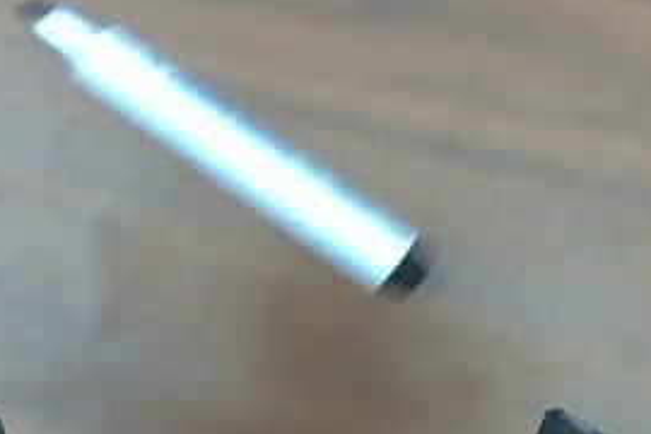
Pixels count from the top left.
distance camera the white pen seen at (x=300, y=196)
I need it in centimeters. 21.9 cm.
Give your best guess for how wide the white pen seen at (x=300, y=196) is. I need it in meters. 0.016 m.
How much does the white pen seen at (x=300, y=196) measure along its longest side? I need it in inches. 4.5 in.
